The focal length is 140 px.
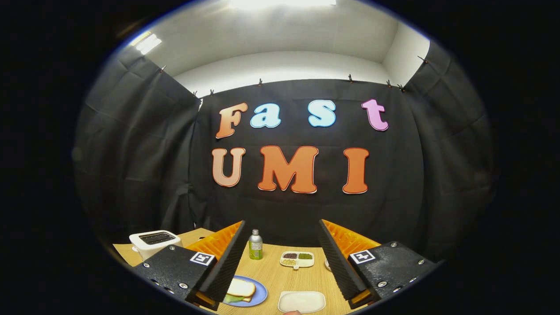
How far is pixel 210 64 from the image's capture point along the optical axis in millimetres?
1949

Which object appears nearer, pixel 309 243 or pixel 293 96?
pixel 309 243

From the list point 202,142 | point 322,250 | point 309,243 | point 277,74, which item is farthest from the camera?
point 277,74

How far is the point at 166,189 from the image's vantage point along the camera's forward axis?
0.914 metres

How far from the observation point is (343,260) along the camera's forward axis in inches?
2.55

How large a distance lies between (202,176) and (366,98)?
1.523m

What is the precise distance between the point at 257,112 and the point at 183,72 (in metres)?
3.007

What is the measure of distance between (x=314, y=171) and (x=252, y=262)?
67.4 cm

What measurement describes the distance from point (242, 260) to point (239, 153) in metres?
0.801

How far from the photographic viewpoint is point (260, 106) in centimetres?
110.9

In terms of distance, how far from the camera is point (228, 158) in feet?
3.478

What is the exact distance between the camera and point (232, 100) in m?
1.250

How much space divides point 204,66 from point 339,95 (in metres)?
2.642

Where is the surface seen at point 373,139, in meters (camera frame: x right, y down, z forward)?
(0.607, -0.143, 0.803)

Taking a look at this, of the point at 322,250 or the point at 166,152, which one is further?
the point at 166,152

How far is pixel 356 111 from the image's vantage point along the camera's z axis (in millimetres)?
881

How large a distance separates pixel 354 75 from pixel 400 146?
3.539 feet

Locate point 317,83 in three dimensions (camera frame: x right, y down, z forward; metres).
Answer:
(0.307, -0.707, 1.040)

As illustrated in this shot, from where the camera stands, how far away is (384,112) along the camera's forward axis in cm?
82.4

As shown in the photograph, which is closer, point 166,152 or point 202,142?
point 166,152

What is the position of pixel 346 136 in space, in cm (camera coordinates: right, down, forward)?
(42.4, -16.0, 85.5)

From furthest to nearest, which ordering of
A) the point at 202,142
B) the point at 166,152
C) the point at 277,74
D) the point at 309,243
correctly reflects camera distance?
the point at 277,74 > the point at 202,142 > the point at 166,152 > the point at 309,243

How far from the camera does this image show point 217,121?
3.978ft
